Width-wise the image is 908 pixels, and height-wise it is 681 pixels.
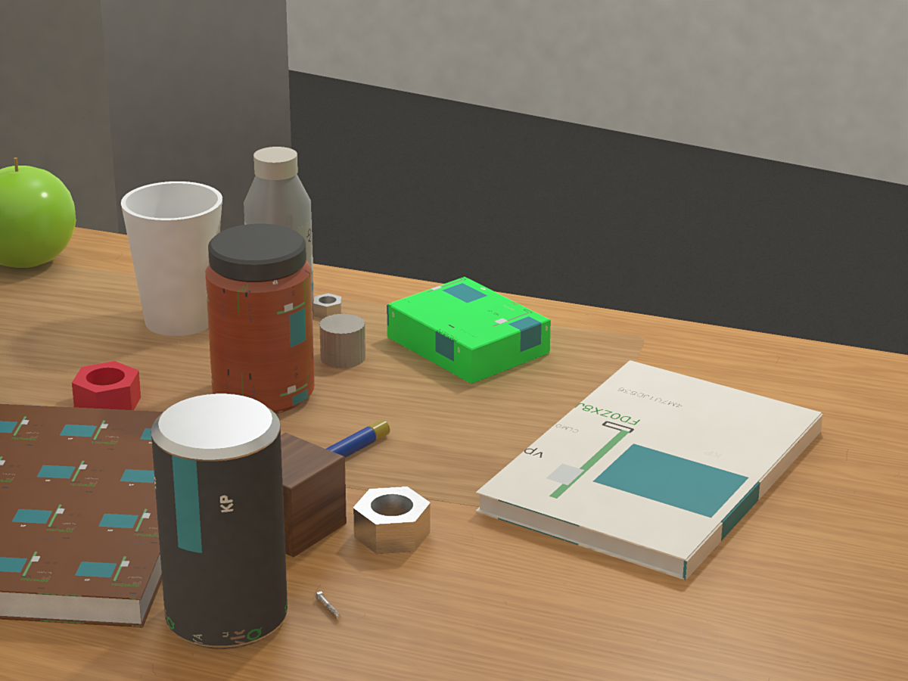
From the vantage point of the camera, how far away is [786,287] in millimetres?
3479

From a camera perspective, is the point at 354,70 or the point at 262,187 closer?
the point at 262,187

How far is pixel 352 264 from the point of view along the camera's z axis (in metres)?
3.557

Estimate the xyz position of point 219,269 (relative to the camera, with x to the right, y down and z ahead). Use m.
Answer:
(-0.146, -0.044, 1.214)

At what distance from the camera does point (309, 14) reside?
4448 mm

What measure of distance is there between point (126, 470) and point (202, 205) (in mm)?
272

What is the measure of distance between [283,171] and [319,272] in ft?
0.441

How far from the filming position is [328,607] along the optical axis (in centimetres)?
105.5

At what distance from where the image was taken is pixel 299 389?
1.253 m

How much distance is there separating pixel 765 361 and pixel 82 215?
141.1cm

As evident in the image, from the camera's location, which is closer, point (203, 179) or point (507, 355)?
point (507, 355)

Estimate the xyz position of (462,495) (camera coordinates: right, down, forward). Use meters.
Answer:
(0.005, 0.093, 1.167)

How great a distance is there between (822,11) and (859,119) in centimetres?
23.1

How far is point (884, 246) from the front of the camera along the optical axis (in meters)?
3.643

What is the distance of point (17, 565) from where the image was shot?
106.2 centimetres

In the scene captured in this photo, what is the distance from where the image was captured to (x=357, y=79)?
445.7 cm

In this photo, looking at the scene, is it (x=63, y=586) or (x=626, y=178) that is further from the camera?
(x=626, y=178)
